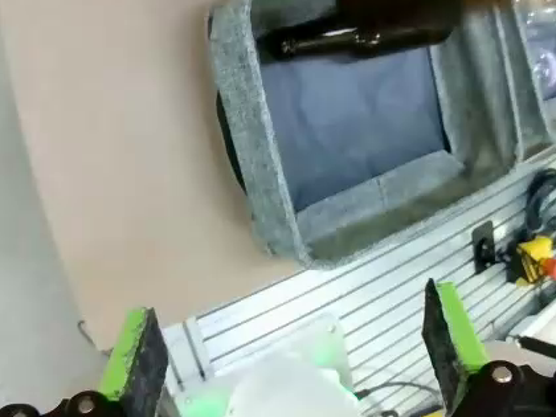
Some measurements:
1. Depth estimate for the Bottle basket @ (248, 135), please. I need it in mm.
342 mm
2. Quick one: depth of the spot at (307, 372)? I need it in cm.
57.7 cm
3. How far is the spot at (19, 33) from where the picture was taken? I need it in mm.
301 mm
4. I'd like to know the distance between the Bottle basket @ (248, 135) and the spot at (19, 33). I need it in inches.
7.4 in
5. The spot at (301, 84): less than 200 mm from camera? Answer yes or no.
no
